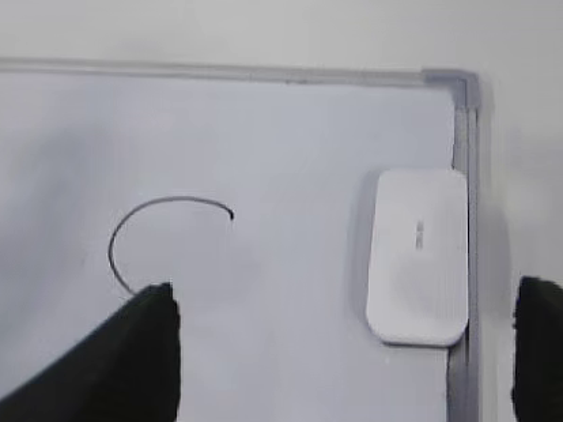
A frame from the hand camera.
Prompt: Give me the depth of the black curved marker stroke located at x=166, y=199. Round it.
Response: About 50 centimeters.

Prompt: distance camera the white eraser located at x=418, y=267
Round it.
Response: About 43 centimeters.

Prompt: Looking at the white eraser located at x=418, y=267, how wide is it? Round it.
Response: About 6 centimeters.

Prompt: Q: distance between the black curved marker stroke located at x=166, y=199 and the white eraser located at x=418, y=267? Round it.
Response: About 20 centimeters.

